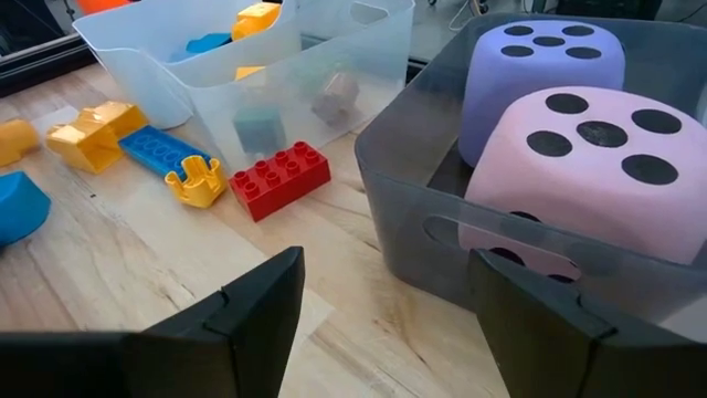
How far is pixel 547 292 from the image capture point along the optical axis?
75 millimetres

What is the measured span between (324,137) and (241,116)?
0.248 feet

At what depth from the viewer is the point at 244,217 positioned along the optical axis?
9.81 inches

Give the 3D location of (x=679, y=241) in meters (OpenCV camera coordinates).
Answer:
(0.105, 0.013, 0.114)

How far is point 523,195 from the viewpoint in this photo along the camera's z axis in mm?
136

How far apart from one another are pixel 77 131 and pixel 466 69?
1.038 ft

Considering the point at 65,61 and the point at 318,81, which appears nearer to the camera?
the point at 318,81

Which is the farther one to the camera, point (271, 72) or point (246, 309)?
point (271, 72)

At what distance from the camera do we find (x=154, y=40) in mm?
392

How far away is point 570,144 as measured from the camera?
0.458ft

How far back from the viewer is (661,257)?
11.6 cm

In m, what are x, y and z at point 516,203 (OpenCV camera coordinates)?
(0.063, 0.002, 0.139)

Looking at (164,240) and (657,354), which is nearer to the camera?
(657,354)

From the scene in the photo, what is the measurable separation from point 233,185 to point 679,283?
23.0cm

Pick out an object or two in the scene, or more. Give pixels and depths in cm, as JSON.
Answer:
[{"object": "dark bin", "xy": [409, 221], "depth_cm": 15.4}, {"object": "pink die", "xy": [598, 166], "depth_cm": 13.0}, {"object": "purple die", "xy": [542, 76], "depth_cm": 18.7}]

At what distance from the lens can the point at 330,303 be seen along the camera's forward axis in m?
0.195

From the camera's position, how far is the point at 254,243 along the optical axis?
231 millimetres

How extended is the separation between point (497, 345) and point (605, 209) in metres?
0.068
